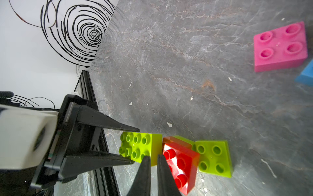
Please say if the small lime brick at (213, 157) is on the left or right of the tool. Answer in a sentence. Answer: In the photo, the small lime brick at (213, 157) is found to the right of the gripper.
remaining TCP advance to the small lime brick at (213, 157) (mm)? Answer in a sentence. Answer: In the gripper's forward direction, the gap from the tips to the small lime brick at (213, 157) measures 16 millimetres.
